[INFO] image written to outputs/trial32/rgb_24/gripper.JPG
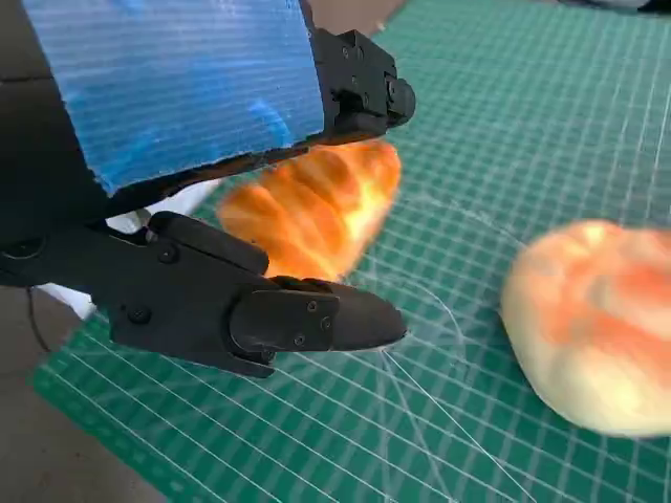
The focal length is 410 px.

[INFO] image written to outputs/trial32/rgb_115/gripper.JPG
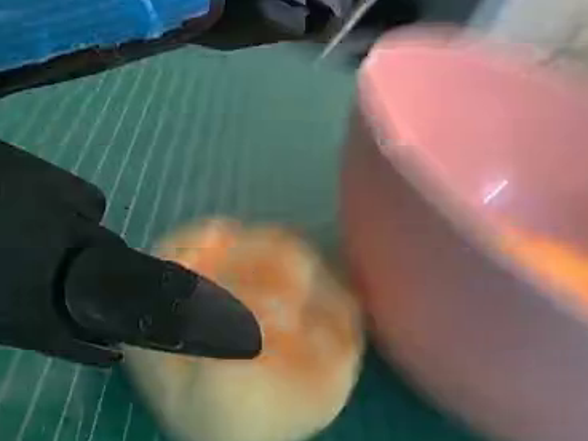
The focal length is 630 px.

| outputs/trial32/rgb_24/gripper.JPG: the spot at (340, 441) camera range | 15.3 cm |
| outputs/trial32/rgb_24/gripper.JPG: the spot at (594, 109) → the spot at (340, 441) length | 26.0 cm |
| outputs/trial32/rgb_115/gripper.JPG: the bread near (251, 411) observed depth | 17.3 cm |
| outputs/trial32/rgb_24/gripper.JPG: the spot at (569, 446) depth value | 14.6 cm |
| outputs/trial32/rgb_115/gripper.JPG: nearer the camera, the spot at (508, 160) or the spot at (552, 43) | The spot at (508, 160) |
